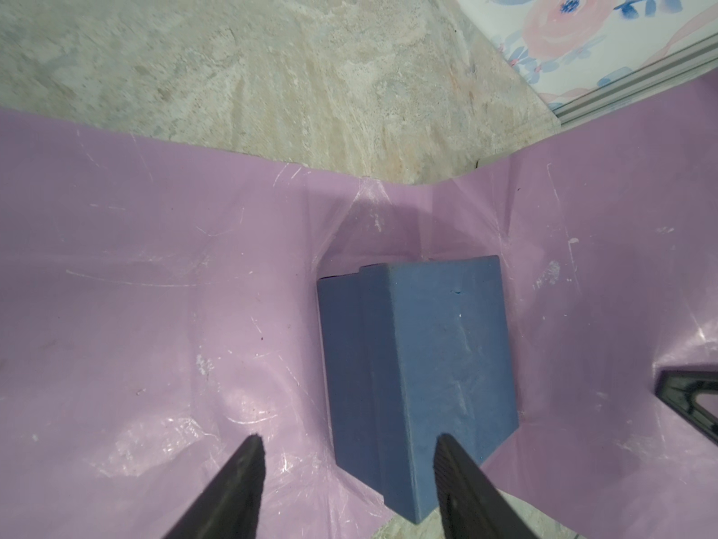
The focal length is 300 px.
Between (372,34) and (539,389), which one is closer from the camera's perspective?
(539,389)

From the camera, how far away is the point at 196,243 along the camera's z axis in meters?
0.170

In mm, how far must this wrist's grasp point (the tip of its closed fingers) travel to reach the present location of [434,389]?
96

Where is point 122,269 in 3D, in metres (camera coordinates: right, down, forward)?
(-0.117, 0.000, 0.147)

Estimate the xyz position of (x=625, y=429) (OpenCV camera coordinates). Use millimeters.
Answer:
(171, 96, 195)

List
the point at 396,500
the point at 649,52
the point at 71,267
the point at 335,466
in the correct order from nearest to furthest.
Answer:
the point at 71,267 → the point at 396,500 → the point at 335,466 → the point at 649,52

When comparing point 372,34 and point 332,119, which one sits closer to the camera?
point 332,119

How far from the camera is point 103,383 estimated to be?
0.451ft

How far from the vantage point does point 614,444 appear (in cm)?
19.9

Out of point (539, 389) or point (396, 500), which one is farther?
point (539, 389)

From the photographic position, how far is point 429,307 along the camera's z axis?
183 mm

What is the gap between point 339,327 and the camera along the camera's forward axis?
0.196 metres

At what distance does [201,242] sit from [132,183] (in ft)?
0.136

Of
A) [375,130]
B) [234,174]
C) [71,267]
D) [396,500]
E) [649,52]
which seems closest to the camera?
[71,267]

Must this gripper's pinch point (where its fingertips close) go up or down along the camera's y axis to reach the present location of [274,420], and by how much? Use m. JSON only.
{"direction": "down", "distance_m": 0.037}

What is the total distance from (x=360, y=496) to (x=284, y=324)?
13.8cm

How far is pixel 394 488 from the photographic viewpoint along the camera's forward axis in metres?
0.164

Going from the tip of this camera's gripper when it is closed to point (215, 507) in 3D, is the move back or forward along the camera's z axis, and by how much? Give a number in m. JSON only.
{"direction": "back", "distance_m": 0.030}

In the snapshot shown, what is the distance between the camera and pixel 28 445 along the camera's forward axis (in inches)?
4.73

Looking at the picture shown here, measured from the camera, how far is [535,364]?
237 millimetres

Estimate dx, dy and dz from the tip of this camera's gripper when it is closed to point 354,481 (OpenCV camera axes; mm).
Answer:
(-1, 95, 130)

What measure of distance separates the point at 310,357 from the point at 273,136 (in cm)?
14.5

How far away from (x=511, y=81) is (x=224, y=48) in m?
0.476

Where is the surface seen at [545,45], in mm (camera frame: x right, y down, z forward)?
(313, -352, 522)

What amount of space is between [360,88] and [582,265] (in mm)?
220

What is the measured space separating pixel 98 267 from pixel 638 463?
0.326 metres

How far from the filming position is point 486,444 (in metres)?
0.207
